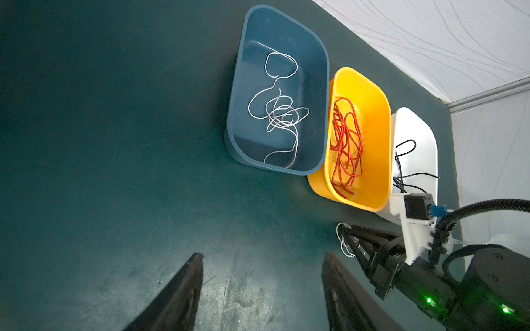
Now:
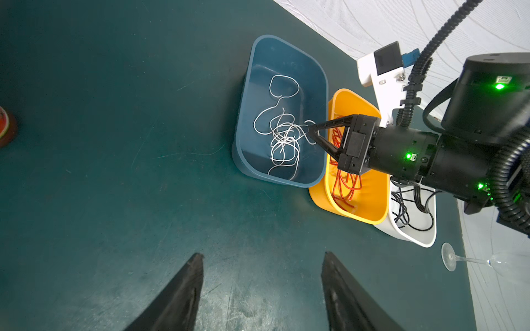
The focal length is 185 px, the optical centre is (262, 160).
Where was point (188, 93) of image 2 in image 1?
[174, 73]
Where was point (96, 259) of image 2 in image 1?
[80, 256]
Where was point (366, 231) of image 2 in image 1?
[366, 218]
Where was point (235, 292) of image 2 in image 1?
[230, 283]
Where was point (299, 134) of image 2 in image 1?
[298, 117]
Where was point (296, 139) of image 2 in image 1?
[294, 123]
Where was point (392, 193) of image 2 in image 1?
[394, 178]
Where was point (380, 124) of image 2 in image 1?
moved
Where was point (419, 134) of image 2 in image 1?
moved
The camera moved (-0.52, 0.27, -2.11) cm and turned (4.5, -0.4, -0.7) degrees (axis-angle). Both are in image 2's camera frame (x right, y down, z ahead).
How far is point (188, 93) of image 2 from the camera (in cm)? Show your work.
Match in image 1: (174, 73)
Lens distortion: small
Corrected for the turn = (174, 73) rotated by (-4.5, 0.4, 0.7) degrees = (179, 89)
Disparity in x = 179 - 188 = -9 px, too small to triangulate
Depth by eye ≈ 30.7 cm
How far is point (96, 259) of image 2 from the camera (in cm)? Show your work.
Match in image 1: (80, 256)
Lens distortion: small, but non-square pixels can throw off triangulation
Depth by eye ≈ 21.8 cm
